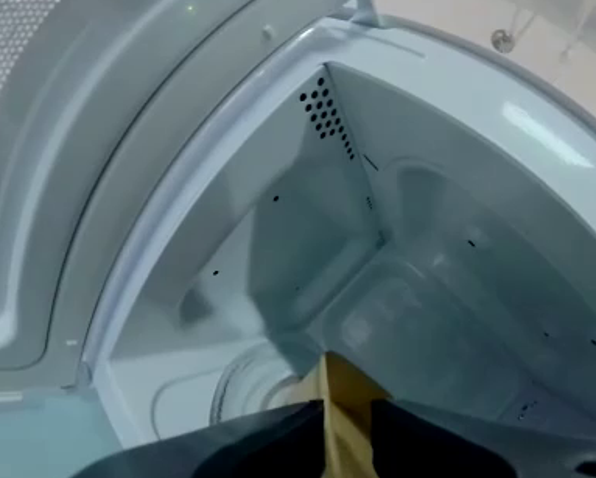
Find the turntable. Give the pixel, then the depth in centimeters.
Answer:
(240, 390), 14.6 centimeters

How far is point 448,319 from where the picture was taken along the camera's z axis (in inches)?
9.34

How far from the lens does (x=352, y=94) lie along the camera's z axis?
0.089m

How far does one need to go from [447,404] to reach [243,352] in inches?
10.05

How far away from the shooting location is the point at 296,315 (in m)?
0.279

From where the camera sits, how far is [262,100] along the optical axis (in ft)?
0.291

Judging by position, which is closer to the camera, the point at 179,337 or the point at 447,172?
the point at 447,172

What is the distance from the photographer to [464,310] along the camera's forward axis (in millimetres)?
229

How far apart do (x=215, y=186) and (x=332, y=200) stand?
97 millimetres

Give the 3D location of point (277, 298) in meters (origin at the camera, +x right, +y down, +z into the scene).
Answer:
(-0.022, 0.061, 0.244)

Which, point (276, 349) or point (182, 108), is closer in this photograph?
point (182, 108)

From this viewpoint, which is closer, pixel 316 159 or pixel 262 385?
pixel 316 159

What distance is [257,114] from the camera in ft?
0.293

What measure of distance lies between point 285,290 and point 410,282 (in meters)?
0.158

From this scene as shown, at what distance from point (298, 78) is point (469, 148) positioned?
0.067 m

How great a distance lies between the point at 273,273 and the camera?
21.4cm

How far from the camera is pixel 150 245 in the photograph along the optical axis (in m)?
0.096

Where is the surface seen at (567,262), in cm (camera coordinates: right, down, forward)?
(8.5, 0.3, 4.6)
